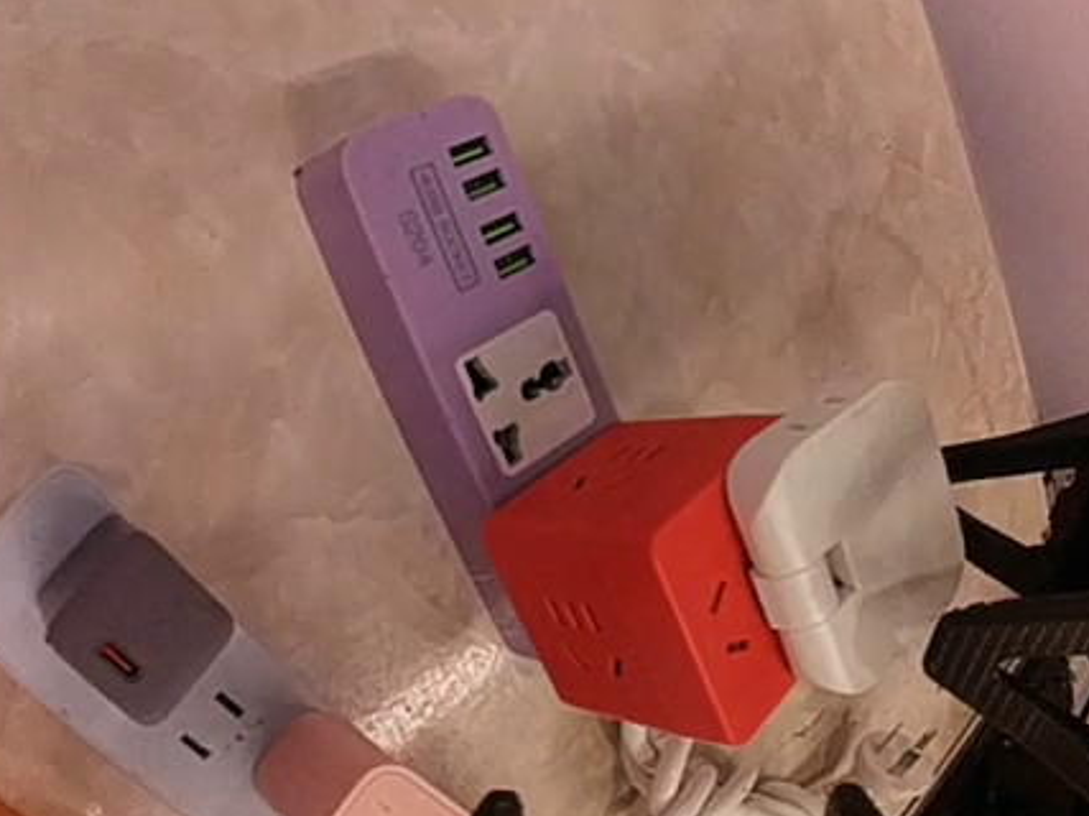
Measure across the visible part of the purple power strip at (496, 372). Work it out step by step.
Physical size ≈ 5.6 cm
Opposite edges: (396, 415), (586, 334)
Apparent size = √((586 - 396)² + (415 - 334)²) = 207 px
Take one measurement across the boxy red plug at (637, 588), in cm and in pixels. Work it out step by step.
Physical size ≈ 7.8 cm
Opposite edges: (624, 425), (648, 725)
Apparent size = √((648 - 624)² + (725 - 425)²) = 301 px
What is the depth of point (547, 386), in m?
0.238
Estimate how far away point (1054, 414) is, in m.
0.585
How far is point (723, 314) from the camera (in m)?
0.329
